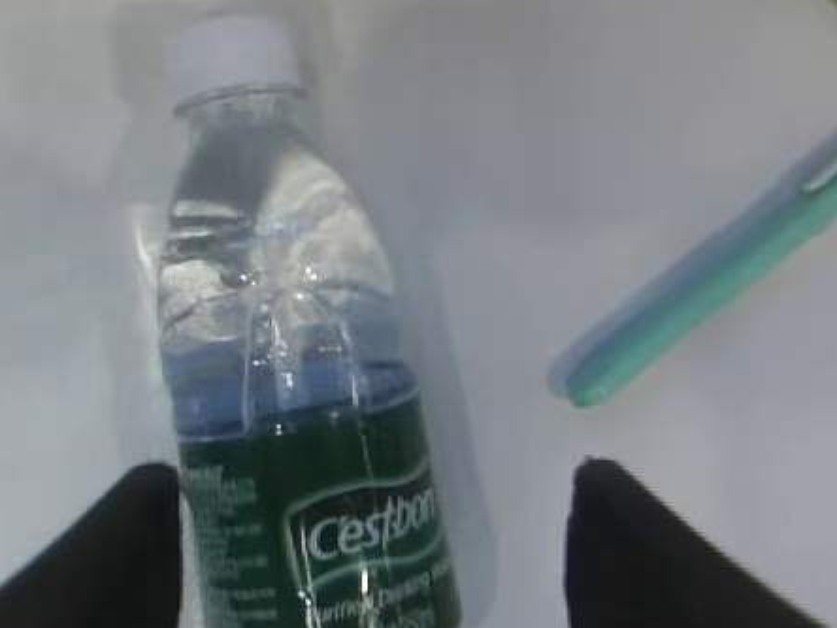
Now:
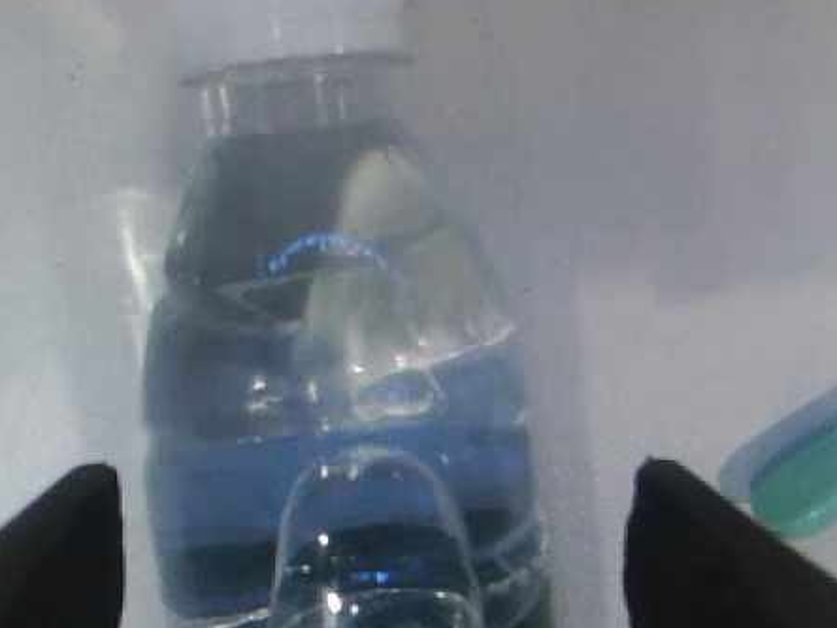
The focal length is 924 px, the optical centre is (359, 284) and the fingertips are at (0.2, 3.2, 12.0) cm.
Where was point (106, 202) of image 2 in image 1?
[122, 216]
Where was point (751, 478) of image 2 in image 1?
[567, 377]
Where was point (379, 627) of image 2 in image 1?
[307, 393]
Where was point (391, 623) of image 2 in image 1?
[314, 391]
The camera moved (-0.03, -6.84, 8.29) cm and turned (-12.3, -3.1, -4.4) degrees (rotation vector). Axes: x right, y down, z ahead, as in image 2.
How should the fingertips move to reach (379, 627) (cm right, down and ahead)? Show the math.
In image 1: (307, 393)
Lens distortion: small
With the camera's turn undone = (307, 393) rotated by (12.3, 3.1, 4.4) degrees = (357, 192)
Disparity in y = 192 - 627 = -435 px
Pixels from centre = 192 - 284 = -92 px
Depth = (focal length * move down - pixels from centre * move ahead) / disparity = (924 * (-6.84) - (-92) * 8.29) / (-435) = (-6320.16 - (-762.68)) / (-435) = -5557.48 / (-435) = 12.8 cm
Right of the camera = (x - centre x) * depth / focal length = (379 - 359) * 12.8 / 924 = 0.3 cm
Down from the camera = (y - centre y) * depth / focal length = (627 - 284) * 12.8 / 924 = 4.8 cm
From the fingertips = (right, down, depth) - fingertips = (0.3, 4.8, 12.8) - (0.2, 3.2, 12.0) = (0.1, 1.6, 0.8) cm
Between the fingers? maybe
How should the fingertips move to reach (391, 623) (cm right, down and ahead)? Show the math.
In image 1: (314, 391)
Lens distortion: small
With the camera's turn undone = (314, 391) rotated by (12.3, 3.1, 4.4) degrees = (364, 190)
Disparity in y = 190 - 623 = -433 px
Pixels from centre = 190 - 284 = -94 px
Depth = (focal length * move down - pixels from centre * move ahead) / disparity = (924 * (-6.84) - (-94) * 8.29) / (-433) = (-6320.16 - (-779.26)) / (-433) = -5540.9 / (-433) = 12.8 cm
Right of the camera = (x - centre x) * depth / focal length = (391 - 359) * 12.8 / 924 = 0.4 cm
Down from the camera = (y - centre y) * depth / focal length = (623 - 284) * 12.8 / 924 = 4.7 cm
From the fingertips = (right, down, depth) - fingertips = (0.4, 4.7, 12.8) - (0.2, 3.2, 12.0) = (0.2, 1.5, 0.8) cm
Between the fingers? maybe
